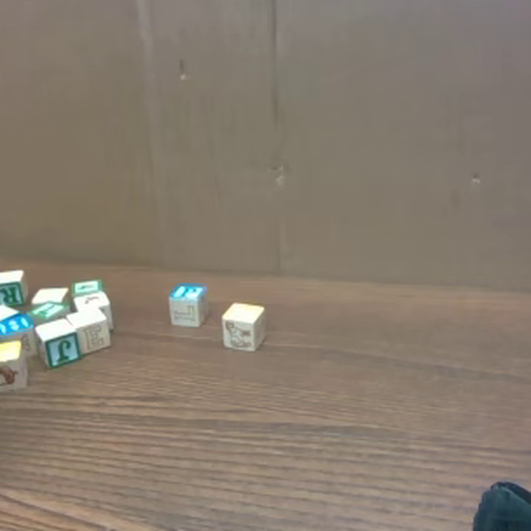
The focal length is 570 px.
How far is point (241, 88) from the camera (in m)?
0.579
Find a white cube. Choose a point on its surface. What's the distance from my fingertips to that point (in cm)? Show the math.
Where the fingertips would meet: at (205, 509), depth ≈ 9.5 cm
White cube: at (243, 318), depth ≈ 49.2 cm
Ahead = object depth − fingertip depth = 49.2 − 9.5 = 39.7 cm
Right of the fingertips ≈ 3.3 cm
Down from the fingertips ≈ -2.0 cm
Distance = √(ahead² + right² + down²) = √(39.7² + 3.3² + (-2.0)²) = 39.9 cm
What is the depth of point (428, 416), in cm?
40.2
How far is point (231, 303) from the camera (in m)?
0.594
